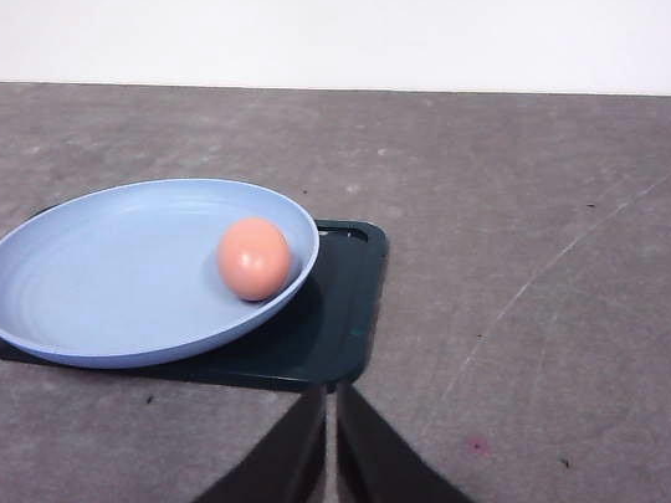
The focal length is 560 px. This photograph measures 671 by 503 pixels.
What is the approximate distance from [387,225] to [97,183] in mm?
266

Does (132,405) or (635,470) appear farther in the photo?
(132,405)

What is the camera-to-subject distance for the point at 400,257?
39.0cm

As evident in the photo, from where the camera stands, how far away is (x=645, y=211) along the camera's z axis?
43.9 cm

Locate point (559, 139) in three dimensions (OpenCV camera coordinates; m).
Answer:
(0.223, -0.111, 0.567)

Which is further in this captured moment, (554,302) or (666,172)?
(666,172)

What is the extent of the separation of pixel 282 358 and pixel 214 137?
359mm

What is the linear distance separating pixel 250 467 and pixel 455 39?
2.238 feet

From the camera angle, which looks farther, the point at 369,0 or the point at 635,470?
the point at 369,0

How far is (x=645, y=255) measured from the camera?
1.267 feet

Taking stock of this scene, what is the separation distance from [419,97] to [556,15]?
17.4 cm

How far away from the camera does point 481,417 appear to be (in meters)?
0.269

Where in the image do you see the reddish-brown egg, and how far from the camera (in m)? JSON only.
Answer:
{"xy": [254, 258], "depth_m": 0.315}

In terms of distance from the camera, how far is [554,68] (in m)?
0.682

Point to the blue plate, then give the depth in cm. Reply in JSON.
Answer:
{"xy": [107, 277], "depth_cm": 36.2}

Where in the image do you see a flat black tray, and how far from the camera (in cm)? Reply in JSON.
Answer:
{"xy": [337, 327], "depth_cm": 32.2}

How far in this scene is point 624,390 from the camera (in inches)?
11.10

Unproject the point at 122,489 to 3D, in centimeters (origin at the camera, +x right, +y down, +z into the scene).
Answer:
(-9.1, 10.2, 23.9)

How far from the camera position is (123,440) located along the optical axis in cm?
26.1

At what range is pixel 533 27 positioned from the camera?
66.2cm
